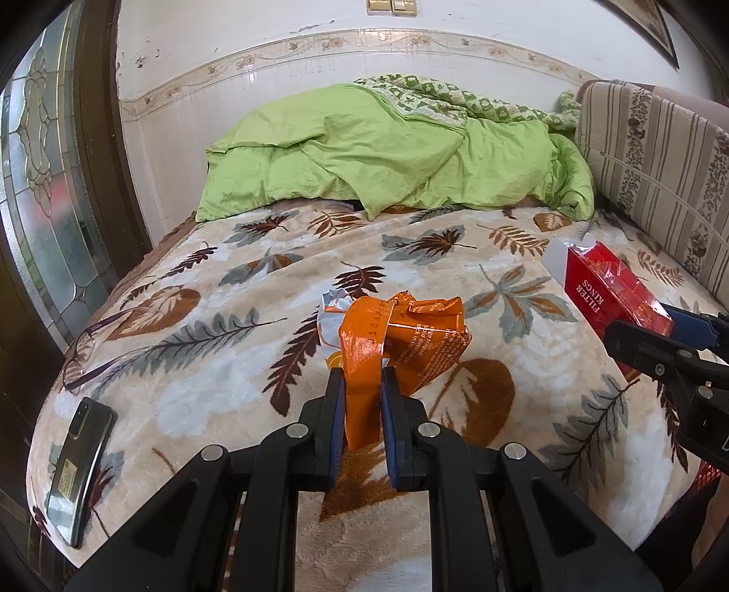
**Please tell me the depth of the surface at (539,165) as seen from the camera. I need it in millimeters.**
547 mm

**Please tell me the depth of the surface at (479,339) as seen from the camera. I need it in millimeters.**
249 mm

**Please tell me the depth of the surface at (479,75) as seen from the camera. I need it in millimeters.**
689 mm

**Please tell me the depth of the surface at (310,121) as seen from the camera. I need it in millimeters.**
520 mm

